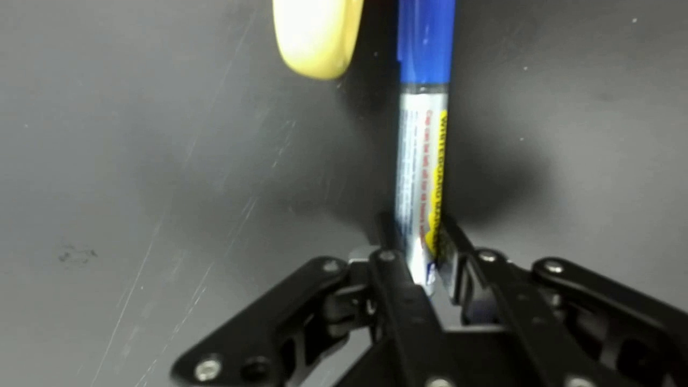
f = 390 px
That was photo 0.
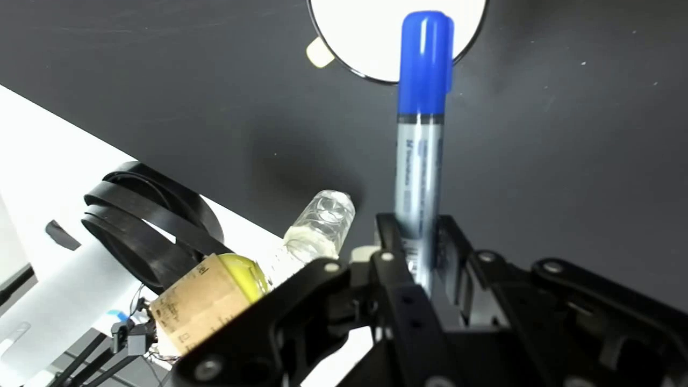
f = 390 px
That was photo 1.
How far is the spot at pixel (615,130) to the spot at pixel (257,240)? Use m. ~0.411 metres.
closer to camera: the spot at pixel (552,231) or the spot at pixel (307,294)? The spot at pixel (307,294).
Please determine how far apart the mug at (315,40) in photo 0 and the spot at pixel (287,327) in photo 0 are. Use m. ~0.069 metres.
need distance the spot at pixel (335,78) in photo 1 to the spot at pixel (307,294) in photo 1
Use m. ~0.263 metres.
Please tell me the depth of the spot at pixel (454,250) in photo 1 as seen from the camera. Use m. ~0.140 metres.
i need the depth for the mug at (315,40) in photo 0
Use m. ~0.092 metres.
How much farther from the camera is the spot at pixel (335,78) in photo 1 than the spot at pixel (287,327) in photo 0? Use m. 0.240 metres.
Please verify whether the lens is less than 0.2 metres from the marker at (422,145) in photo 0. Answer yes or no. Yes.
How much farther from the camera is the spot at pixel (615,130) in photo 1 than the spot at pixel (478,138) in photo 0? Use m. 0.124 metres.
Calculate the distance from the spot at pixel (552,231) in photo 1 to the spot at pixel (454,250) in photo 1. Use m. ~0.260 metres.
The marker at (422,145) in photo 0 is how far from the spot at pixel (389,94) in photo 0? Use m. ~0.027 metres.
